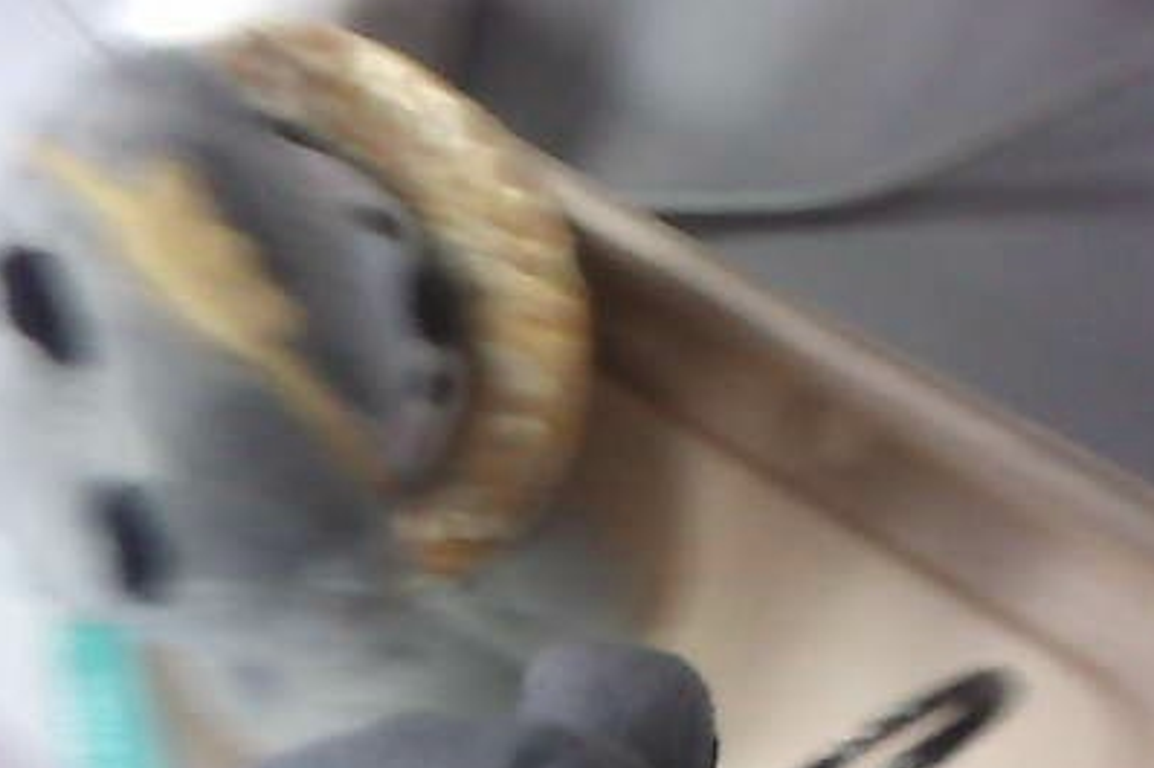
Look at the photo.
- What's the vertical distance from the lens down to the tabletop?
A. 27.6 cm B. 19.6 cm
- B
